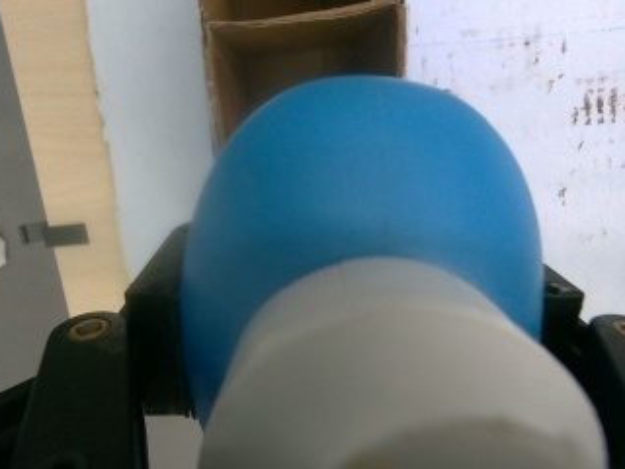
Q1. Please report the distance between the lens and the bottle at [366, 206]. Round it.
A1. about 8 centimetres

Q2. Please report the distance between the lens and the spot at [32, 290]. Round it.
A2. about 109 centimetres

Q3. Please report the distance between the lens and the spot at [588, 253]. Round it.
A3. about 42 centimetres

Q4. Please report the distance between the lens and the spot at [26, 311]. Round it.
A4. about 110 centimetres

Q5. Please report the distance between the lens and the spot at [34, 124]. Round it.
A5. about 38 centimetres

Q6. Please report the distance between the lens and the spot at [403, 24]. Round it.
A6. about 21 centimetres

